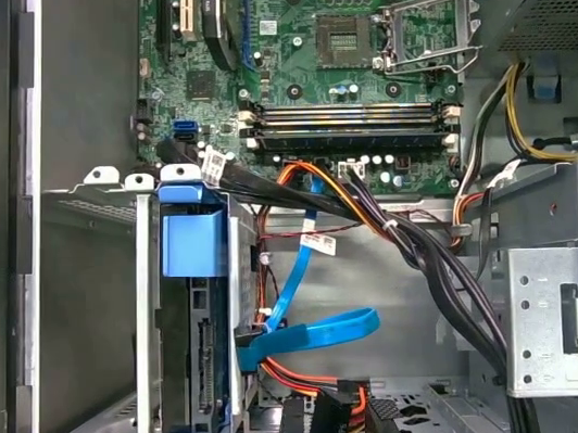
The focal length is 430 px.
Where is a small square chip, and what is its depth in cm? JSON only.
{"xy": [199, 80], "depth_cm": 32.7}
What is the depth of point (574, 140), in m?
0.327
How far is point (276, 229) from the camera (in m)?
0.335
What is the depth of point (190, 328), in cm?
18.5
